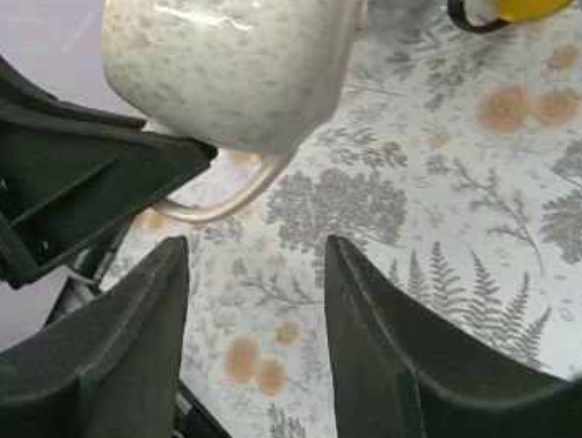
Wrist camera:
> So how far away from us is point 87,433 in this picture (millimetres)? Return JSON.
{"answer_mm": 67}
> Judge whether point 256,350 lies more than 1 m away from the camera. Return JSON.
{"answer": false}
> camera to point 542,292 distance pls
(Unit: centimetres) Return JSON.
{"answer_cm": 43.1}
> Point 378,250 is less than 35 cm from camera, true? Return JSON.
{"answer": false}
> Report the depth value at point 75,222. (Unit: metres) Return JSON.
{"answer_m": 0.258}
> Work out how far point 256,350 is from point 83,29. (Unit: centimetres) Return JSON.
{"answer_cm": 39.9}
